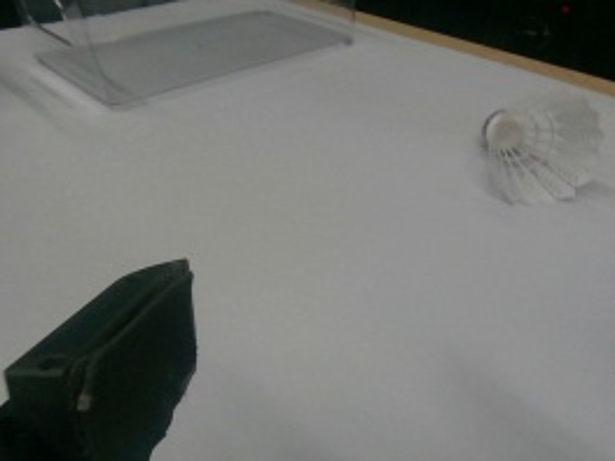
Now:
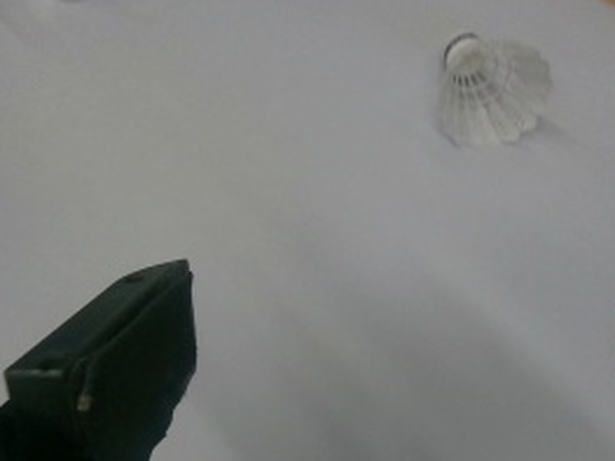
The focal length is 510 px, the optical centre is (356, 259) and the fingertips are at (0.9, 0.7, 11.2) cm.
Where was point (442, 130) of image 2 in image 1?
[493, 191]
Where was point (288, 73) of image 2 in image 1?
[330, 154]
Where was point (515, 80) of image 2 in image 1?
[560, 143]
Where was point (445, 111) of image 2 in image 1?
[493, 176]
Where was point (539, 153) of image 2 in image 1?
[596, 208]
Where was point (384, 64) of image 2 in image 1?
[424, 144]
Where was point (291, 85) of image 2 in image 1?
[334, 162]
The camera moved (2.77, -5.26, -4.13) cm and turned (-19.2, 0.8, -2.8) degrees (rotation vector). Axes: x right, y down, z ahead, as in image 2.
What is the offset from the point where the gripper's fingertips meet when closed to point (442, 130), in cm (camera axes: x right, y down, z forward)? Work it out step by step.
Match in image 1: (493, 191)
Lens distortion: small
Corrected for the turn = (493, 191) rotated by (19.2, -0.8, 2.8) degrees = (508, 10)
Parallax in y = 10 − 130 = -120 px
Pixels from centre = 10 − 259 = -249 px
Depth = (focal length × move down − pixels from centre × move ahead) / parallax = (510 × (-5.26) − (-249) × (-4.13)) / (-120) = (-2682.6 − 1028.37) / (-120) = -3710.97 / (-120) = 30.9 cm
Right of the camera = (x − centre x) × depth / focal length = (442 − 356) × 30.9 / 510 = 5.2 cm
Down from the camera = (y − centre y) × depth / focal length = (130 − 259) × 30.9 / 510 = -7.8 cm
From the fingertips = (right, down, depth) − fingertips = (5.2, -7.8, 30.9) − (0.9, 0.7, 11.2) = (4.3, -8.5, 19.7) cm
If I closed now, would that point be between the fingertips? no
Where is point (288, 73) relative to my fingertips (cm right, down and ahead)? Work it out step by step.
Match in image 1: (330, 154)
Lens distortion: small
Corrected for the turn = (330, 154) rotated by (19.2, -0.8, 2.8) degrees = (329, -47)
Parallax in y = -47 − 73 = -120 px
Pixels from centre = -47 − 259 = -306 px
Depth = (focal length × move down − pixels from centre × move ahead) / parallax = (510 × (-5.26) − (-306) × (-4.13)) / (-120) = (-2682.6 − 1263.78) / (-120) = -3946.38 / (-120) = 32.9 cm
Right of the camera = (x − centre x) × depth / focal length = (288 − 356) × 32.9 / 510 = -4.4 cm
Down from the camera = (y − centre y) × depth / focal length = (73 − 259) × 32.9 / 510 = -12.0 cm
From the fingertips = (right, down, depth) − fingertips = (-4.4, -12.0, 32.9) − (0.9, 0.7, 11.2) = (-5.3, -12.7, 21.7) cm
If I closed now, would that point be between the fingertips? no
